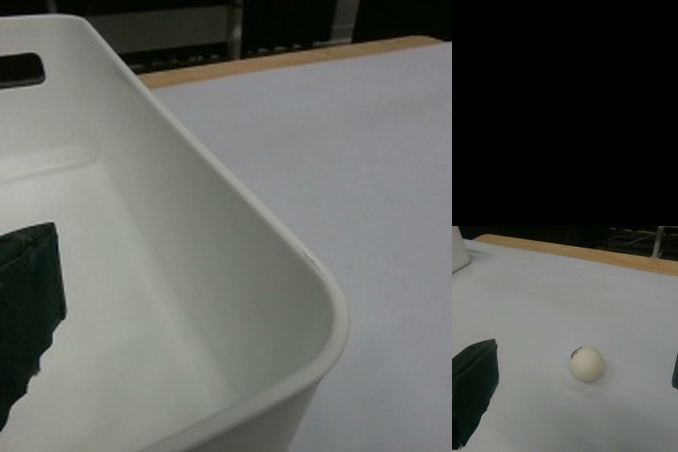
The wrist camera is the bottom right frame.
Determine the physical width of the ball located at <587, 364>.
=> 0.039 m
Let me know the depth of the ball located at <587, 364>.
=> 0.221 m
